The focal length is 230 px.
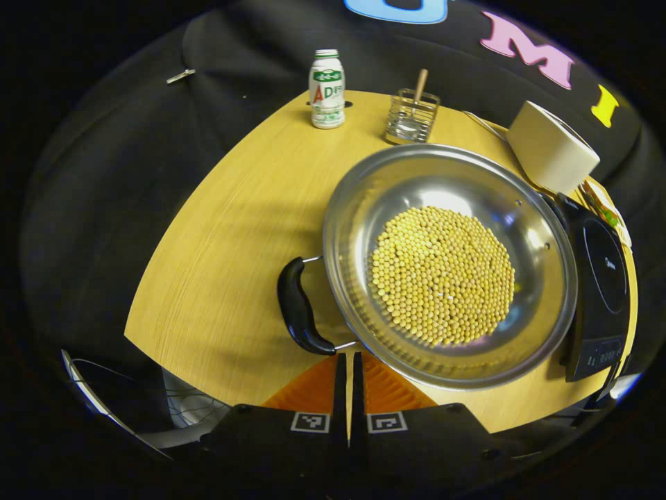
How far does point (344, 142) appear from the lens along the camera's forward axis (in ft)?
1.11

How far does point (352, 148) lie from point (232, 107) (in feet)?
1.78

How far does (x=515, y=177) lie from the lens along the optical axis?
0.20 m

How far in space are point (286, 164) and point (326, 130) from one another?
0.441 feet

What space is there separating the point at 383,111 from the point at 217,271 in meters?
0.49

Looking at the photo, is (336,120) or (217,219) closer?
(217,219)

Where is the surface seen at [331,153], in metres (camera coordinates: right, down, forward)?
(-0.004, -0.174, 0.323)

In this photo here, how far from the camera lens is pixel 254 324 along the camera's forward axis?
19.8cm

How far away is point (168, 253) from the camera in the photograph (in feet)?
0.77

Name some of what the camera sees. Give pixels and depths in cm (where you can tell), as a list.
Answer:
- induction cooktop (598,292)
- pot (449,262): 21.5 cm

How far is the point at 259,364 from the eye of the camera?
17.8 centimetres

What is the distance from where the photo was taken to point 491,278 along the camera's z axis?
203 millimetres

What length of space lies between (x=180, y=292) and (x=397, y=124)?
0.41 metres

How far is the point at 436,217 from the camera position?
0.788 ft

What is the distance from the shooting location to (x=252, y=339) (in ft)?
0.62

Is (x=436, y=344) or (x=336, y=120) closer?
(x=436, y=344)

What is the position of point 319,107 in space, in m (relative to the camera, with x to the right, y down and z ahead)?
(-0.029, -0.283, 0.313)

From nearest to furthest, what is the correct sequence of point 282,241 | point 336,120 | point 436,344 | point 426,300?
point 436,344 → point 426,300 → point 282,241 → point 336,120
